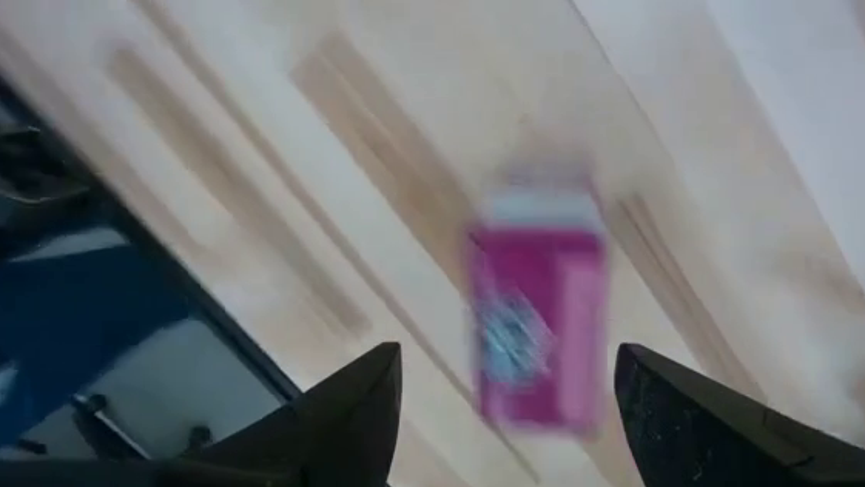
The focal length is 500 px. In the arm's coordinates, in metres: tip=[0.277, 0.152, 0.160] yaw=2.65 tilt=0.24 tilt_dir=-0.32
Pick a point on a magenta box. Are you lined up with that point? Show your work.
Magenta box: pixel (537, 264)
Where the gripper would land: (536, 282)
Offset right in the image ≈ 0.000 m
Offset up in the image ≈ 0.006 m
Image right, in the arm's axes = (cos(yaw), sin(yaw)) = (cos(2.65), sin(2.65)) = (-0.882, 0.472)
Image up, in the arm's axes = (-sin(yaw), cos(yaw)) = (-0.472, -0.882)
Move = offset right × image right + offset up × image up = 0.000 × (-0.882, 0.472) + 0.006 × (-0.472, -0.882) = (-0.003, -0.005) m
Target = tip + move = (0.277, 0.152) + (-0.003, -0.005) = (0.274, 0.147) m
Distance to move = √((-0.003)² + (-0.005)²) = 0.006 m
Lined up (within 0.02 m)? 0.006 < 0.02, so yes
